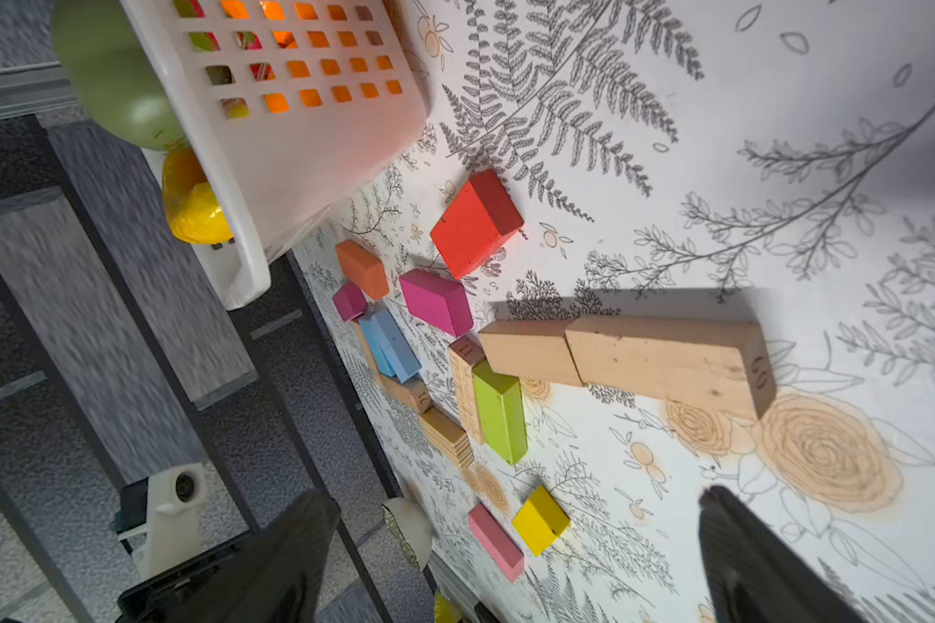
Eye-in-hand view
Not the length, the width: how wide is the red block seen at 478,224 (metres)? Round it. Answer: 0.03 metres.
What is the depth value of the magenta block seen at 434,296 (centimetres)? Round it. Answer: 27 centimetres.
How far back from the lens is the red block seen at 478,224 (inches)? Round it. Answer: 8 inches.
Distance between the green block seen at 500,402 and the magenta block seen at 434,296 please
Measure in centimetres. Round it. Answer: 7 centimetres.
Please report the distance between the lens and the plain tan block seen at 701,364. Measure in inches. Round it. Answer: 6 inches.
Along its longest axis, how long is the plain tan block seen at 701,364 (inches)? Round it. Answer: 3 inches.
